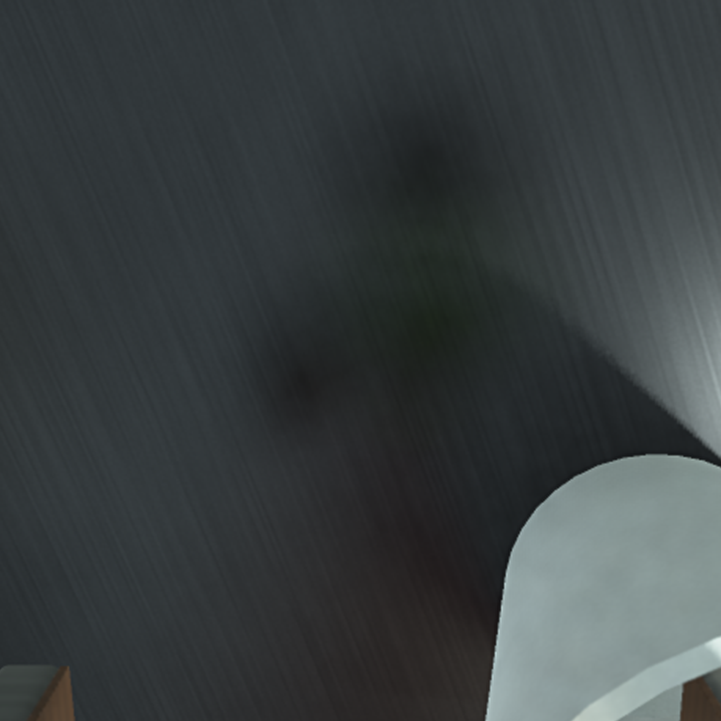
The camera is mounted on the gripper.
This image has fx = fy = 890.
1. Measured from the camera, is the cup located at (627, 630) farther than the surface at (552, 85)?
No
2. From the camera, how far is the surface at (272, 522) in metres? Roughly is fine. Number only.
0.18
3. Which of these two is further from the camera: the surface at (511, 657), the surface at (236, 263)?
surface at (236, 263)
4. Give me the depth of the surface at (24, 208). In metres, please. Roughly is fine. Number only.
0.17
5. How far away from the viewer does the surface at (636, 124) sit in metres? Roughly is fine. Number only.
0.16
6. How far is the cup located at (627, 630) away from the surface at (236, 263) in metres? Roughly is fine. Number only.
0.10
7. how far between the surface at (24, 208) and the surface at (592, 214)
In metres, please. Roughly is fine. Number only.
0.10
